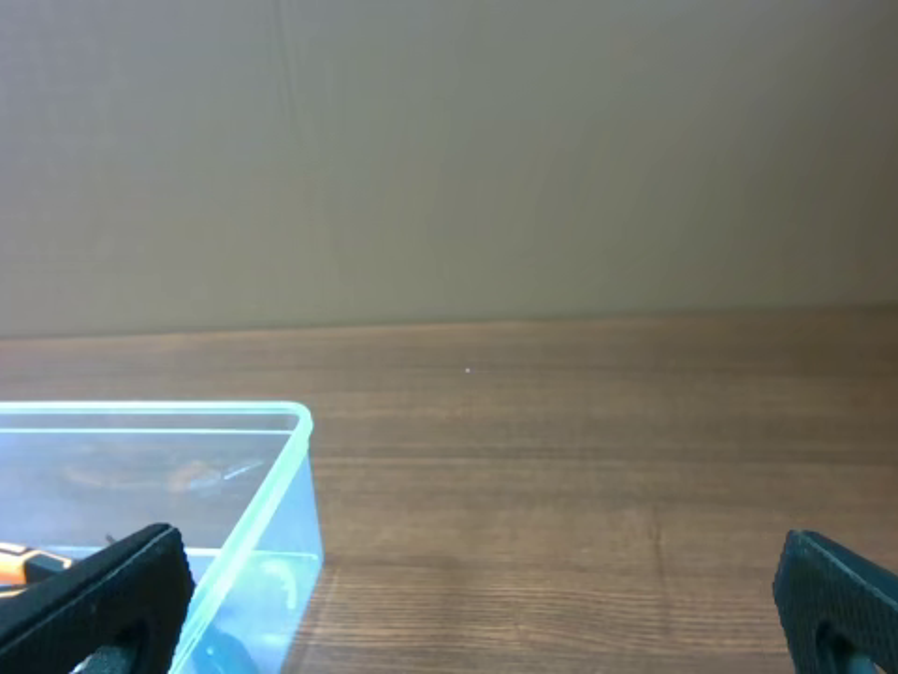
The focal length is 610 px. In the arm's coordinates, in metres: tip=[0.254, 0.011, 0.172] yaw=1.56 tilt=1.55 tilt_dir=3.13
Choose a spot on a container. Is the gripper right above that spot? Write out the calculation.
Container: pixel (51, 476)
Spot straight below the gripper: below the picture
Offset right in the picture: about -0.258 m
Offset up in the picture: about 0.205 m
Picture right, in the arm's axes = (cos(yaw), sin(yaw)) = (cos(1.56), sin(1.56)) = (0.011, 1.000)
Picture up, in the arm's axes = (-sin(yaw), cos(yaw)) = (-1.000, 0.011)
Move = offset right * picture right + offset up * picture up = -0.258 * (0.011, 1.000) + 0.205 * (-1.000, 0.011) = (-0.208, -0.256) m
Goal = tip + move = (0.254, 0.011) + (-0.208, -0.256) = (0.046, -0.245) m
Distance to move = sqrt((-0.208)^2 + (-0.256)^2) = 0.330 m
Lined up (within 0.02 m)? 0.330 >= 0.02, so no
